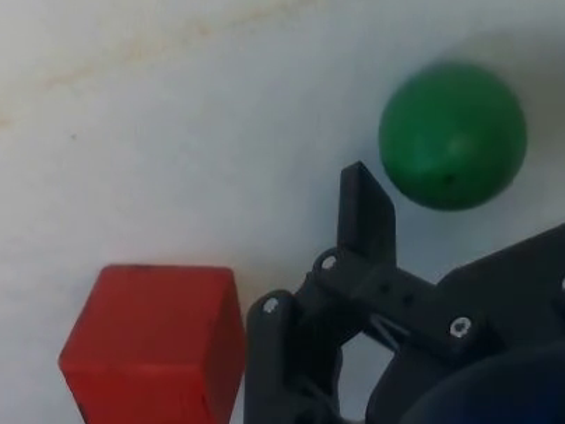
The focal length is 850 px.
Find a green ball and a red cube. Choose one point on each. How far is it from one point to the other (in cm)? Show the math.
Green ball: pixel (452, 135), depth ~ 23.2 cm
Red cube: pixel (155, 356), depth ~ 29.3 cm
Gap across the image ~ 12.0 cm
Depth gap = 29.3 - 23.2 = 6.1 cm
Distance = sqrt(gap across the image**2 + depth gap**2) = sqrt(12.0**2 + 6.1**2) = 13.5 cm
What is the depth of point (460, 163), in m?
0.234
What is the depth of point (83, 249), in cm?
32.3
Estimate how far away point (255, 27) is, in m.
0.257
